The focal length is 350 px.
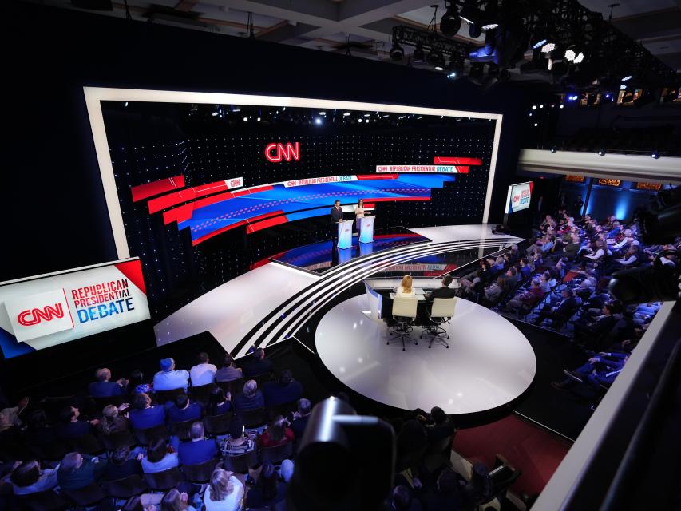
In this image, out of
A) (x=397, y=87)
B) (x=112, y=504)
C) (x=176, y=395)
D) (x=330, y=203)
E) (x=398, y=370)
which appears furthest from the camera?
(x=330, y=203)

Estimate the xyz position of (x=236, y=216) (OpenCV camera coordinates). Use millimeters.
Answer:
(-2573, -960, 8792)

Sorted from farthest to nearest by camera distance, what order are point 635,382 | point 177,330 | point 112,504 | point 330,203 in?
point 330,203 → point 177,330 → point 112,504 → point 635,382

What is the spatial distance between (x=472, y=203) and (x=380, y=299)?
9283 mm

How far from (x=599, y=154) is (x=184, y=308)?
45.3ft

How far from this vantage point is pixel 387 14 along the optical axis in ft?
18.3

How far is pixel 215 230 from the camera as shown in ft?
26.9

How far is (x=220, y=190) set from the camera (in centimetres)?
814

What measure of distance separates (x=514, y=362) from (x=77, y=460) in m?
5.21

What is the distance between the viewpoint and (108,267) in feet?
16.5

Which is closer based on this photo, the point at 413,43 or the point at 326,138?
the point at 413,43

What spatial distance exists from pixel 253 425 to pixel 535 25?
6881mm

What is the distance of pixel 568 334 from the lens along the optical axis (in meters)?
6.02

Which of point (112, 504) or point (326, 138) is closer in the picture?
point (112, 504)

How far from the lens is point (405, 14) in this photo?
272 inches

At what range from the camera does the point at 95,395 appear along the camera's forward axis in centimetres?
393

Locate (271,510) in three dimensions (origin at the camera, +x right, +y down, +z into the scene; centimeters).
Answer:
(-51, 187, 260)

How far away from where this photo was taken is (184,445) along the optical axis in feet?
10.4

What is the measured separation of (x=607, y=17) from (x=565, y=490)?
29.6ft

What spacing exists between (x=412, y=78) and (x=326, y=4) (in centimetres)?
410

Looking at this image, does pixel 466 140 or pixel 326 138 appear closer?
pixel 326 138

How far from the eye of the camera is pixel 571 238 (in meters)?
9.96

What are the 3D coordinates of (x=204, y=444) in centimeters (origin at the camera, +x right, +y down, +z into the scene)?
(-122, 169, 318)
